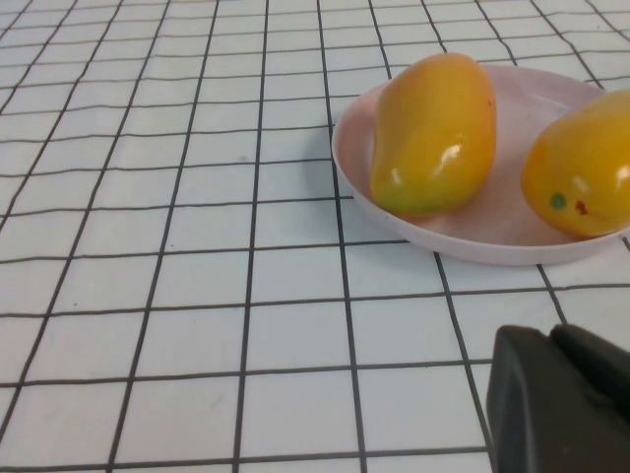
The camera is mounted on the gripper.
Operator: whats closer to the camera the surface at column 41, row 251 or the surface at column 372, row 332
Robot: the surface at column 372, row 332
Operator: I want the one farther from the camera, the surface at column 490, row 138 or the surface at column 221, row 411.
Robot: the surface at column 490, row 138
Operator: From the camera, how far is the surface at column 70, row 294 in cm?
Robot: roughly 29.9 cm
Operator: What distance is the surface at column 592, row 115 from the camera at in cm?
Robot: roughly 28.6 cm
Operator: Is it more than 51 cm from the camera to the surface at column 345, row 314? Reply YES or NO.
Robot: NO
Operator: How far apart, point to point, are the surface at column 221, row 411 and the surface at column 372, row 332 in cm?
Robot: roughly 7.6 cm
